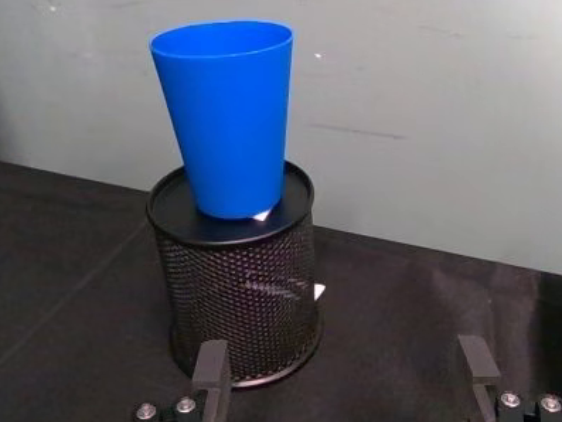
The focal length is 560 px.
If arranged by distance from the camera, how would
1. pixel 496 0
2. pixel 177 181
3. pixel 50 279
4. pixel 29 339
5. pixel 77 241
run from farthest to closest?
pixel 496 0, pixel 77 241, pixel 50 279, pixel 29 339, pixel 177 181

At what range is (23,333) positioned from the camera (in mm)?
348

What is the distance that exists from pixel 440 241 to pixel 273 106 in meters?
0.518

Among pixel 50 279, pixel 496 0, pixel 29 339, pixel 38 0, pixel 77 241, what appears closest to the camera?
pixel 29 339

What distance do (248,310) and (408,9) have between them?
1.385 ft

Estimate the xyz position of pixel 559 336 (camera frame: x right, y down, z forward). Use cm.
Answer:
(16.2, 7.3, 32.2)

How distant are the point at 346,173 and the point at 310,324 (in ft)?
1.373

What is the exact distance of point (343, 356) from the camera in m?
0.320

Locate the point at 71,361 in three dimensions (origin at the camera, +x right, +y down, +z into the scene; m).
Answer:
(-0.119, 0.086, 0.327)

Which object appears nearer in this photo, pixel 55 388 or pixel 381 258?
pixel 55 388

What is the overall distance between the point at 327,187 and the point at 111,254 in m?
0.382

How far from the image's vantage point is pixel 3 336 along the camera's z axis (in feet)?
1.137

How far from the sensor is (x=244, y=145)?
24.4cm

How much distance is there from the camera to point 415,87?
0.613 m

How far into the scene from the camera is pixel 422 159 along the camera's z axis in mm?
657

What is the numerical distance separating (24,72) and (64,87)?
0.079m

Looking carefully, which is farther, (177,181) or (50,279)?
(50,279)

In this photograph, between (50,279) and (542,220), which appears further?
(542,220)

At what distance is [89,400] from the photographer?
11.96 inches

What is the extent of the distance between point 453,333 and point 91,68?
2.221ft

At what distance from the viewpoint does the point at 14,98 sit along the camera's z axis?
36.35 inches

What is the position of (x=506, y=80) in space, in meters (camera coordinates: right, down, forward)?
(0.236, -0.137, 0.567)

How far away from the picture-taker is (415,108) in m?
0.627
